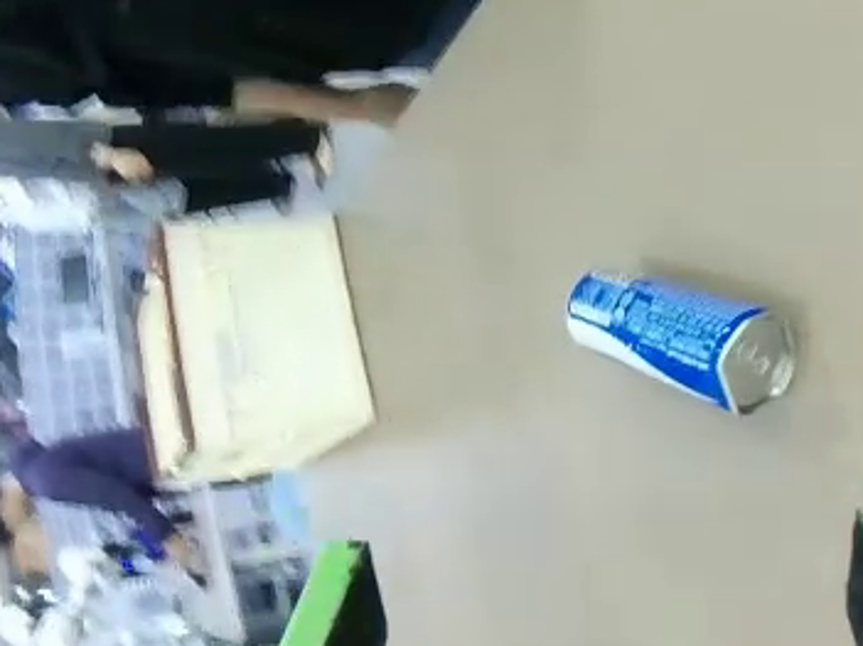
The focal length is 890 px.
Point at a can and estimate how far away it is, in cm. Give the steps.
Position in the image: (682, 337)
Edges: (667, 383), (694, 289)
Apparent size = √((694 − 667)² + (383 − 289)²) = 98 px
Real size ≈ 4.7 cm
Distance = focal length × real size ÷ apparent size = 890 × 4.7 ÷ 98 = 42.7 cm
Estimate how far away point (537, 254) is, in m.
0.61
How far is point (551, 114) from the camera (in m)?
0.58
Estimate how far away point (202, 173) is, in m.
3.42
